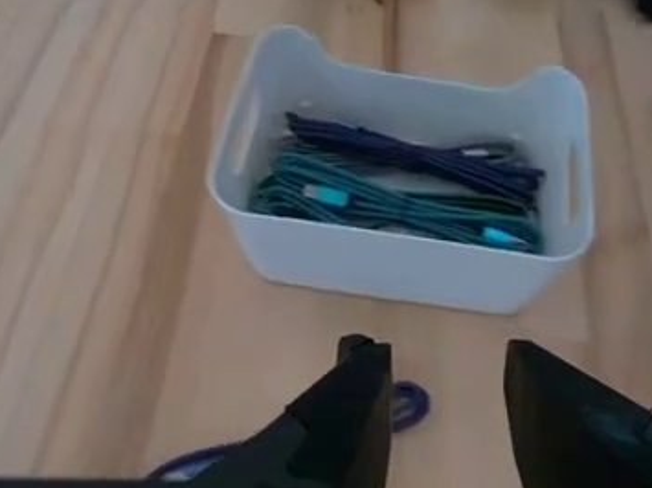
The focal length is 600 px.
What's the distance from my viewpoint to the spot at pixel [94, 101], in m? Its depth is about 0.436 metres.
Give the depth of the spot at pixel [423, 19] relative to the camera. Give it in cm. That's 48.2 centimetres.
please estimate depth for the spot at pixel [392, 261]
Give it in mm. I'd say 303 millimetres.
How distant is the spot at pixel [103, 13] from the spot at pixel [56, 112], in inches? Estimated: 4.1 inches.
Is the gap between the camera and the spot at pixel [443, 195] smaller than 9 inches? No
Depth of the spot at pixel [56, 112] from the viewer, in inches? It's 17.0 inches away.
